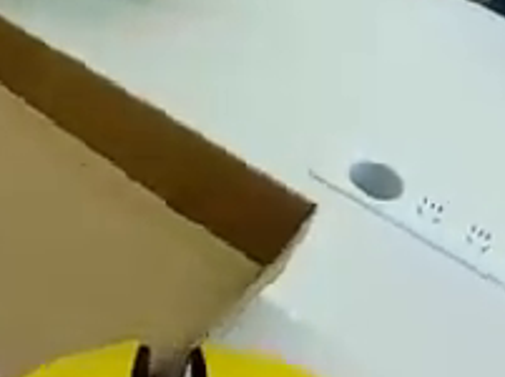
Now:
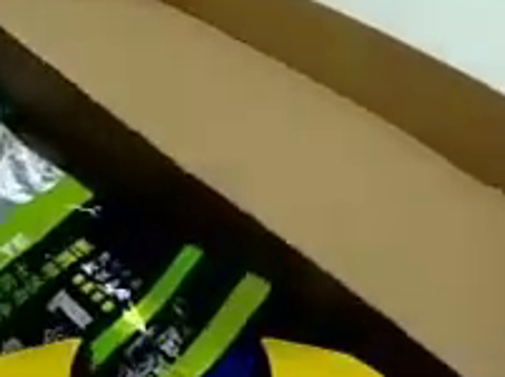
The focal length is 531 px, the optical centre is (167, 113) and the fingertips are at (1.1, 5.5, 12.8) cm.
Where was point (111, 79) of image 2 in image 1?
out of view
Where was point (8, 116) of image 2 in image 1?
out of view
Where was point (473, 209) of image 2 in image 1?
[157, 242]
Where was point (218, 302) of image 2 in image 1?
out of view
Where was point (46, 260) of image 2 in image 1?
out of view
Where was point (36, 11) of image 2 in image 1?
out of view
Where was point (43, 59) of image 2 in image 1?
out of view
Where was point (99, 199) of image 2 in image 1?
out of view
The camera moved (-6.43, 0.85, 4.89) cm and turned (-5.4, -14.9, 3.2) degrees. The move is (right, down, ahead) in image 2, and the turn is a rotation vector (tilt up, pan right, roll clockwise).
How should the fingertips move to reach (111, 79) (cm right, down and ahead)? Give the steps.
Same point in image 1: out of view, so can't triangulate
Depth by eye ≈ 18.7 cm
Right of the camera = (x - centre x) × depth / focal length = (111 - 167) × 18.7 / 531 = -2.0 cm
Down from the camera = (y - centre y) × depth / focal length = (79 - 113) × 18.7 / 531 = -1.2 cm
From the fingertips = (right, down, depth) - fingertips = (-2.0, -1.2, 18.7) - (1.1, 5.5, 12.8) = (-3.1, -6.7, 5.9) cm
If I closed now, would that point be between the fingertips? no
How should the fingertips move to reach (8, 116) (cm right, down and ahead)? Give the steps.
Same point in image 1: out of view, so can't triangulate
Depth by eye ≈ 23.8 cm
Right of the camera ≈ -7.3 cm
Down from the camera ≈ 0.1 cm
From the fingertips = (right, down, depth) - fingertips = (-7.3, 0.1, 23.8) - (1.1, 5.5, 12.8) = (-8.4, -5.4, 11.0) cm
If I closed now, would that point be between the fingertips? no
